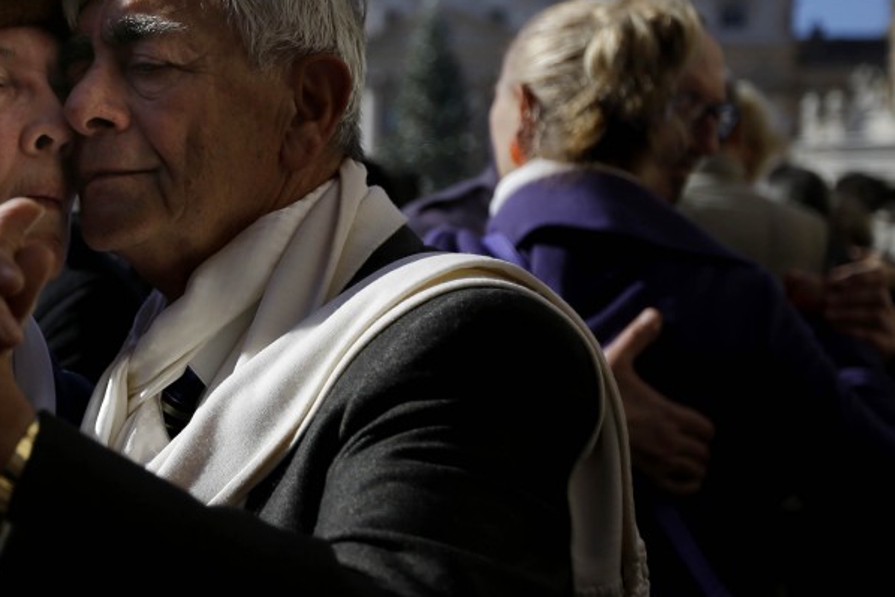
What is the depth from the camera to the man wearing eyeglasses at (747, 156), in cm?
269.5
